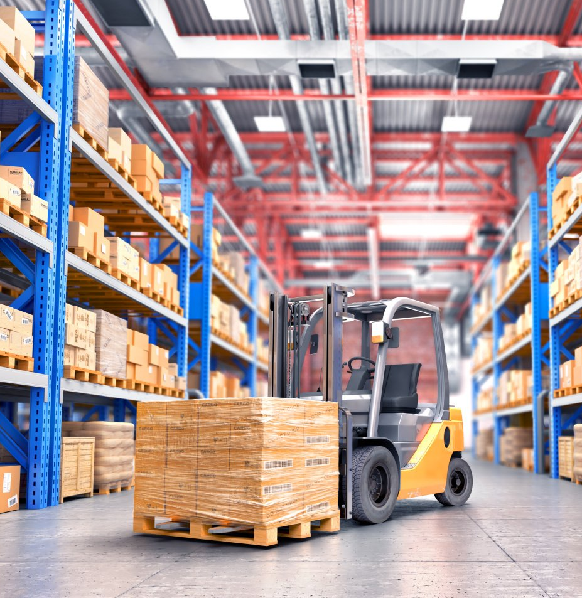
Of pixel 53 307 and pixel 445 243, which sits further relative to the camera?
pixel 445 243

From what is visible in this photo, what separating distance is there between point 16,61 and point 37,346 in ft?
8.41

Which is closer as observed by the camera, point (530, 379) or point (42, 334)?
point (42, 334)

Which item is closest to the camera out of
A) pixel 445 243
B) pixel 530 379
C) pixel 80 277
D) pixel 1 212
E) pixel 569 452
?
pixel 1 212

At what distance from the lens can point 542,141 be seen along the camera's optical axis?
17359 millimetres

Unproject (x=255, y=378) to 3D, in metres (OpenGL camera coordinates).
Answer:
(-0.86, -1.94, -18.22)

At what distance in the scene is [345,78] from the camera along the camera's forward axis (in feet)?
40.4

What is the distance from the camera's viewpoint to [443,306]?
108 feet

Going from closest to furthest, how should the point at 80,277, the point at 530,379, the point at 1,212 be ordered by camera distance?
the point at 1,212 < the point at 80,277 < the point at 530,379

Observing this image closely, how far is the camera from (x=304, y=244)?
29062mm

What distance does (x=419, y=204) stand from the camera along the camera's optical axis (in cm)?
1939

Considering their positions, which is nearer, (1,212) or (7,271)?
(1,212)

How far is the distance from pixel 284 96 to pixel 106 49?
15.3ft

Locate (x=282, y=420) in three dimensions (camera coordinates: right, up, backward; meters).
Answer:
(-0.06, -0.82, -5.03)

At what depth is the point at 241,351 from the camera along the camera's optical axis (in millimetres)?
16797

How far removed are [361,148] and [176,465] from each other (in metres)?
10.5

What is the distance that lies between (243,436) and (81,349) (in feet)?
12.0

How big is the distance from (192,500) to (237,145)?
1237 centimetres

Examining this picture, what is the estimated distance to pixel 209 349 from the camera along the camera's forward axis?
531 inches

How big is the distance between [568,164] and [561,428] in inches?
389

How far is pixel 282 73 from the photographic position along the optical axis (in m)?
11.5

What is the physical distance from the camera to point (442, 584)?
3.73m

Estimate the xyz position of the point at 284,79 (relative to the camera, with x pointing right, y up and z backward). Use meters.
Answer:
(-0.15, 4.62, -15.70)
